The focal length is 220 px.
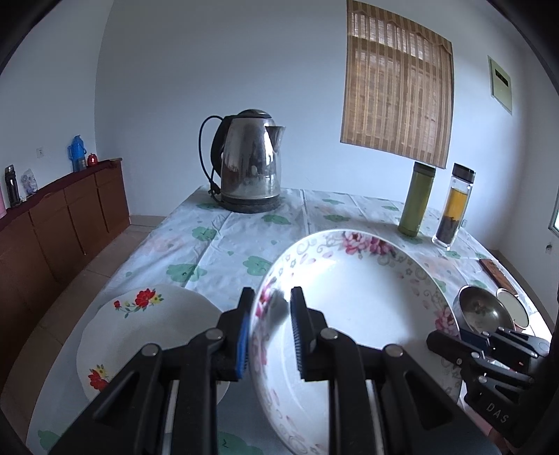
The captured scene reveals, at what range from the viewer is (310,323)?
8.7cm

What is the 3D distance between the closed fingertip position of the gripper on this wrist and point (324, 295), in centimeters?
4.3

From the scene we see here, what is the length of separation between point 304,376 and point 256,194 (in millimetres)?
474

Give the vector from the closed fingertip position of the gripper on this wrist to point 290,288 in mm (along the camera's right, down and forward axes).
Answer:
(11, -2, 8)

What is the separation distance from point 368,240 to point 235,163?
1.331 ft

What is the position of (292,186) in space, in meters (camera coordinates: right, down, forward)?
(0.168, -0.463, 1.820)

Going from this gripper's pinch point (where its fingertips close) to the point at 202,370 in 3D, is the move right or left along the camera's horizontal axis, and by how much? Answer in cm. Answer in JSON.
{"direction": "left", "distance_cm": 2.2}

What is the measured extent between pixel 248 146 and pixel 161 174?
1755 millimetres

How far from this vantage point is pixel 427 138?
1468mm

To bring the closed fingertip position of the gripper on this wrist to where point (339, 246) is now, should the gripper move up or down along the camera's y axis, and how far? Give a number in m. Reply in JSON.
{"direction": "up", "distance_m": 0.029}

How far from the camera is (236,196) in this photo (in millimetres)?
511

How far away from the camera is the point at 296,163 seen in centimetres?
171.9

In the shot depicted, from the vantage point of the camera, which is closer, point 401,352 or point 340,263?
point 401,352

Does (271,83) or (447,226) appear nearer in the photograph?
(447,226)

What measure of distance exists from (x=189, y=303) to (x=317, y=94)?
1771 millimetres

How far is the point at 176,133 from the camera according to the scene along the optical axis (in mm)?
1617

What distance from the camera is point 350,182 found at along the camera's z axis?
69.39 inches

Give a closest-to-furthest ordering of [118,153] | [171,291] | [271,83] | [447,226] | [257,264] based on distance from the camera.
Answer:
[171,291] → [257,264] → [447,226] → [271,83] → [118,153]

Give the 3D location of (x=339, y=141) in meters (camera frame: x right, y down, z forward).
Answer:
(0.555, -0.818, 1.600)

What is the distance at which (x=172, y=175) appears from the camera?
5.997 ft

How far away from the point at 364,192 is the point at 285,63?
1.32 metres

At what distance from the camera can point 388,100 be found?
1379mm

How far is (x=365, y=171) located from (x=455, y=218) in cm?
146.4

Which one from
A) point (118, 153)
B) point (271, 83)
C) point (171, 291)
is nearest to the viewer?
point (171, 291)

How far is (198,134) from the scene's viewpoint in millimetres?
1627

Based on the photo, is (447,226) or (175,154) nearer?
(447,226)

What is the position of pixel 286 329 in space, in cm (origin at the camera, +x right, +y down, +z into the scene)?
(0.8, 5.5, 12.3)
